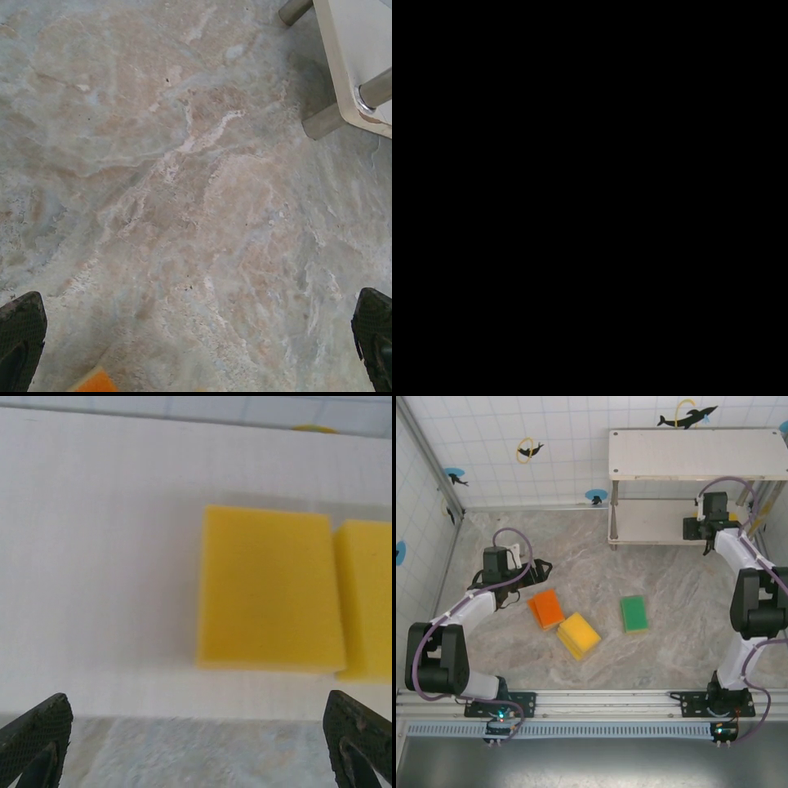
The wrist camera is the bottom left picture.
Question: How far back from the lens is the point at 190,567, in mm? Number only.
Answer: 189

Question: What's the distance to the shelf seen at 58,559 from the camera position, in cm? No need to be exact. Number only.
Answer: 18

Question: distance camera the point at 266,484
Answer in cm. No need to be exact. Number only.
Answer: 21

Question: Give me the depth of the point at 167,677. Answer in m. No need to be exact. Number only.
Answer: 0.17

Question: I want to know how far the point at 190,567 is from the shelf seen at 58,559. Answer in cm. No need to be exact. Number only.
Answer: 8

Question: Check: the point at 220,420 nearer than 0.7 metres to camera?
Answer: Yes.

